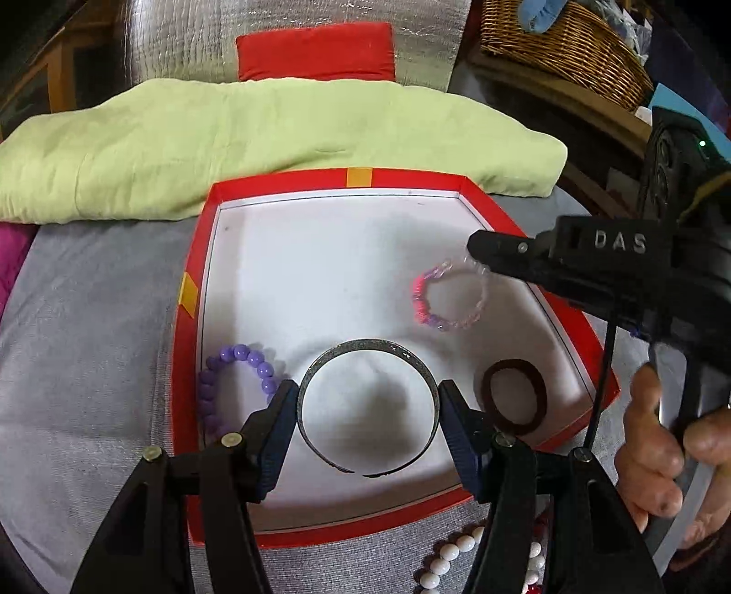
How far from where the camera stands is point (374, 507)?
112 mm

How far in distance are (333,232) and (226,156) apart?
130 mm

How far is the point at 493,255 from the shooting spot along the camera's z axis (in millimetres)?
136

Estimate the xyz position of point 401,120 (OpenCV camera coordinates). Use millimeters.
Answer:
(45, -236, 283)

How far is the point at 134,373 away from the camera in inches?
5.29

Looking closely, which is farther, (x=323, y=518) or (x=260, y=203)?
(x=260, y=203)

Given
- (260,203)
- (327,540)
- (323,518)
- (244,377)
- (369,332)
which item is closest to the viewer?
(327,540)

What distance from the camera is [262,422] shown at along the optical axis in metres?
0.09

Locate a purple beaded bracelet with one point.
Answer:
[238, 375]

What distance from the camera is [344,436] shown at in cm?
13.2

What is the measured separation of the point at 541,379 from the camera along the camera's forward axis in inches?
6.04

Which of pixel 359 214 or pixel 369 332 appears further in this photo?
pixel 359 214

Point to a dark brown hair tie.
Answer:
[514, 402]

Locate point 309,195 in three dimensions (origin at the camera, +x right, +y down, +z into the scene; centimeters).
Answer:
(-5.2, -11.1, 24.5)

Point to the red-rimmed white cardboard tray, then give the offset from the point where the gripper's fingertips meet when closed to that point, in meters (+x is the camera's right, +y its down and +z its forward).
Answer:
[293, 256], offset (-0.053, -0.077, 0.070)

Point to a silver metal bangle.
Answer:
[368,409]

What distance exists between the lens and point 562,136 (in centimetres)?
58.8

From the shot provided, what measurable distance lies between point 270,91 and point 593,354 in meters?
0.40

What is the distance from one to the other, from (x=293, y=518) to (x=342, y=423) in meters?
0.06

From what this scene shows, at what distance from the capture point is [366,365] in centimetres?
15.7

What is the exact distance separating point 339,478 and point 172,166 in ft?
0.90
